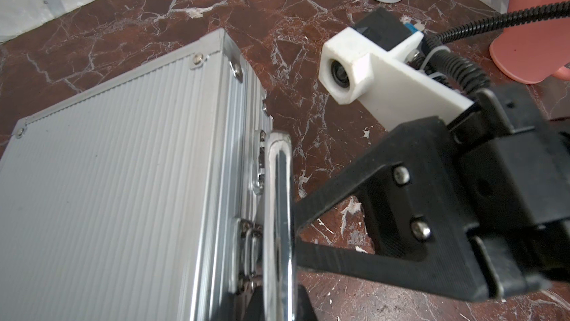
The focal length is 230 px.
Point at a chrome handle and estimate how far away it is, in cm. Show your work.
Location: (279, 262)
Edge pixels: (263, 252), (294, 250)
Apparent size = sqrt((294 - 263)^2 + (252 - 250)^2) = 31 px
Actual size ≈ 1.0 cm
Depth = focal length * actual size / apparent size = 230 * 1.0 / 31 = 7.4 cm
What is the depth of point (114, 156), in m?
0.118
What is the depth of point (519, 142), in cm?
7.4
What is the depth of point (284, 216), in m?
0.079
